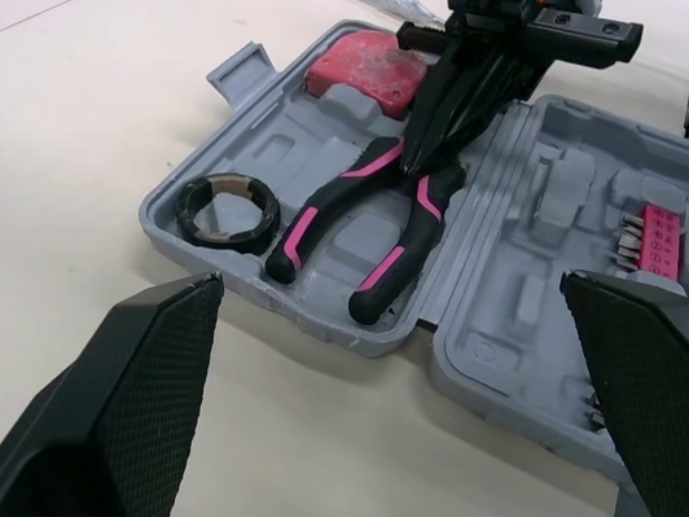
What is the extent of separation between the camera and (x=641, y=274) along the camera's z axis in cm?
20.7

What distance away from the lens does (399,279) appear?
0.194m

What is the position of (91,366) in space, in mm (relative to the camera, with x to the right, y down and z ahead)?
(-32, 13, 64)

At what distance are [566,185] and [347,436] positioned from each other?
0.159 m

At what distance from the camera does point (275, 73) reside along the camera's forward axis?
10.51 inches

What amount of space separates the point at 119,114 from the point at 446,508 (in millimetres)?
238

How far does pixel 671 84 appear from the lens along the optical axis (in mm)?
352

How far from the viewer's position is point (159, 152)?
9.87 inches

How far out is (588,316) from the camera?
0.302 feet

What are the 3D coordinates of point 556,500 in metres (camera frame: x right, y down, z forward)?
(0.069, 0.079, 0.165)

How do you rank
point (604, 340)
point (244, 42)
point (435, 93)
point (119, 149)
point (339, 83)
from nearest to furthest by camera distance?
point (604, 340), point (435, 93), point (119, 149), point (339, 83), point (244, 42)

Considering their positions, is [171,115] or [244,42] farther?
[244,42]

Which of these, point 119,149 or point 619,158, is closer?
point 119,149

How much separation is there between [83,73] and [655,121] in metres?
0.347

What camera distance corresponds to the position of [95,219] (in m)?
0.219

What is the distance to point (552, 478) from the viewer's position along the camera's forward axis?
0.169 metres

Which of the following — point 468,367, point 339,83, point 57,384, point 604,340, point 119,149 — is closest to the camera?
point 57,384

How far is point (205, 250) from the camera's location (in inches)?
7.77

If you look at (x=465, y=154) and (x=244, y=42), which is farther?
(x=244, y=42)

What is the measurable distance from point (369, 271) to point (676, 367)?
151 mm

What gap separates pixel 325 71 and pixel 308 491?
0.692 ft

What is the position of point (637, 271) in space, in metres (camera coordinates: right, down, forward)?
(0.123, 0.005, 0.209)
